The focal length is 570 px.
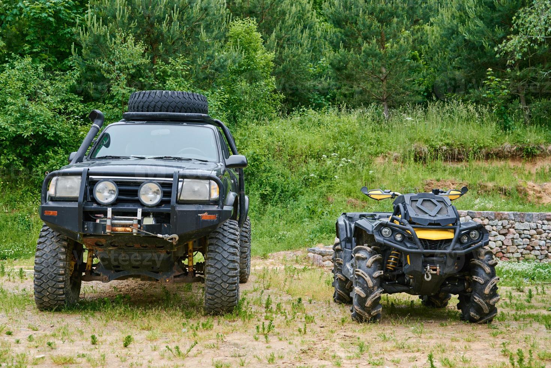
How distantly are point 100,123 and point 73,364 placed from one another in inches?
145

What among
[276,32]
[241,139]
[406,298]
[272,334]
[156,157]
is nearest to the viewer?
[272,334]

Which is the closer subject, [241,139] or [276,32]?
[241,139]

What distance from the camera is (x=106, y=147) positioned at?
6.88 metres

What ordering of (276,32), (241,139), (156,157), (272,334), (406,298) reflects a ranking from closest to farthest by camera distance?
(272,334)
(156,157)
(406,298)
(241,139)
(276,32)

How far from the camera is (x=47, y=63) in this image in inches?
703

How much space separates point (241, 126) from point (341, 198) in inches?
184

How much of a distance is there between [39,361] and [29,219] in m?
10.7

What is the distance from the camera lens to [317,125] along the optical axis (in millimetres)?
18797

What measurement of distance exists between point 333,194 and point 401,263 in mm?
9547

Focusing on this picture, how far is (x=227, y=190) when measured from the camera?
6223mm

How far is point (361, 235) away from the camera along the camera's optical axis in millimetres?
6762

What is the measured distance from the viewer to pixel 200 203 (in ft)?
18.6

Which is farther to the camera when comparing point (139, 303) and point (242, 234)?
point (242, 234)

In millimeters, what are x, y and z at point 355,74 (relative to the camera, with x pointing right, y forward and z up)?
(2839, 20016, 3876)

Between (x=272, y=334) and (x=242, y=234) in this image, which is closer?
(x=272, y=334)

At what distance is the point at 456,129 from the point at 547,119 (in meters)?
3.17

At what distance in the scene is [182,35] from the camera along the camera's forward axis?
1769cm

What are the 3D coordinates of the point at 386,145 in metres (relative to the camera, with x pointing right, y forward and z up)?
(3.43, 17.55, 1.19)

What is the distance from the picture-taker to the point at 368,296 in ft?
18.7

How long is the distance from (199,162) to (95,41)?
11.5 metres

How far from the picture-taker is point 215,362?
4.32 metres

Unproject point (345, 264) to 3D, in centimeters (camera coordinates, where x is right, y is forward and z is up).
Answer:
(83, 667, -95)
